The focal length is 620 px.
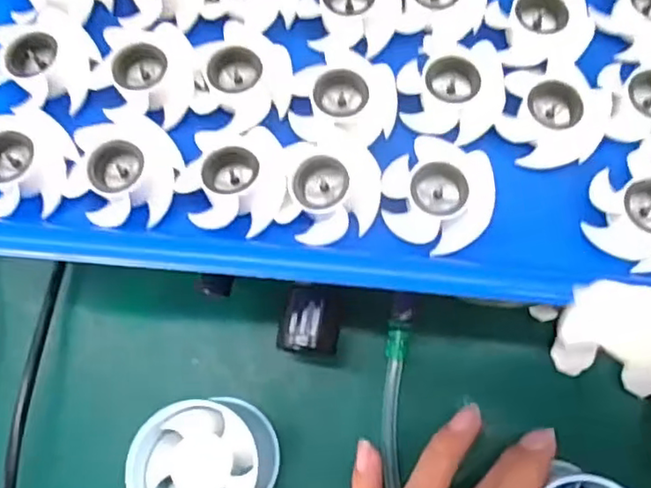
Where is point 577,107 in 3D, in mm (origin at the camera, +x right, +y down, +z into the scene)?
(101, -55, 244)

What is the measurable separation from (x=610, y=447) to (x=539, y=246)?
0.11 metres

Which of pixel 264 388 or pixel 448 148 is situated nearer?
pixel 448 148

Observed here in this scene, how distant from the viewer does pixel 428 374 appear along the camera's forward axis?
0.30 meters

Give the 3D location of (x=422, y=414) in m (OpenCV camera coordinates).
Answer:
(0.046, 0.082, 0.296)

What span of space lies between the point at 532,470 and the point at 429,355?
0.246ft

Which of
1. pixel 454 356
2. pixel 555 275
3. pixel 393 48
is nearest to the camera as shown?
pixel 555 275

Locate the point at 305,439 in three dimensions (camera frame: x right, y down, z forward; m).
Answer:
(-0.010, 0.093, 0.298)

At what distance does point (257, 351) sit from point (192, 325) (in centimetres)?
3.6

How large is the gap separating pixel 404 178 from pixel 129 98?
12.1 cm

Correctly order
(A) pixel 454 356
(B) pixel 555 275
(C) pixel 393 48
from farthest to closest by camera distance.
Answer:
(A) pixel 454 356
(C) pixel 393 48
(B) pixel 555 275

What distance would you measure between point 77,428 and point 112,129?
14.5cm

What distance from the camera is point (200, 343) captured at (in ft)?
1.02

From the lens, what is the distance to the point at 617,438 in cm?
28.2

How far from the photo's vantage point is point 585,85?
250mm

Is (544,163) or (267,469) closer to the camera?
(544,163)

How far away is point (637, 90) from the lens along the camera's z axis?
0.25 meters

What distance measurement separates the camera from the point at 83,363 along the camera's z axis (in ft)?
1.03

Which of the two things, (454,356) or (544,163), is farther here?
(454,356)

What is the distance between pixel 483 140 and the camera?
0.26m

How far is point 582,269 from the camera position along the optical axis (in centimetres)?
24.0

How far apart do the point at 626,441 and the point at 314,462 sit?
0.478ft

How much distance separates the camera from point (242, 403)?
29.2 centimetres
